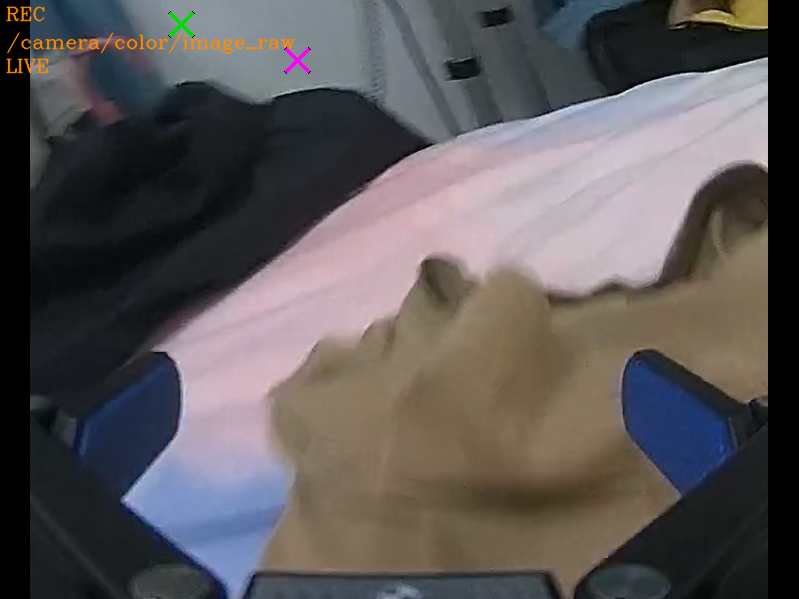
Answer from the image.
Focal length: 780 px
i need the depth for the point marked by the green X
The point marked by the green X appears at a camera distance of 1739 millimeters.
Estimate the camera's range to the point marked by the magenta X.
From where the picture was taken, the point marked by the magenta X is about 1703 millimeters away.
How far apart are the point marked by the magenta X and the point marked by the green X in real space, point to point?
The vector from the point marked by the magenta X to the point marked by the green X has a length of 315 millimeters.
